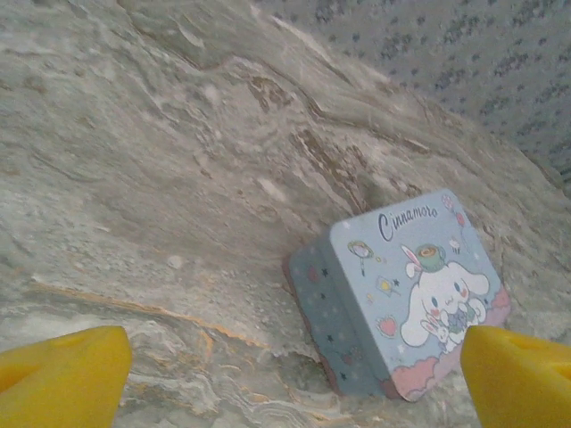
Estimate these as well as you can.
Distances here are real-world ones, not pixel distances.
the point at (112, 243) → the point at (287, 207) length ... 0.152 m
the point at (123, 382) depth ... 0.092 m
range offset the point at (216, 220) behind the point at (112, 243) ... 0.047 m
the point at (37, 249) z-depth ... 0.218 m
the point at (37, 249)–the point at (16, 86) distance ... 0.124 m
distance camera to the point at (287, 207) ... 0.330 m
camera-to-point at (16, 86) distance ... 0.249 m
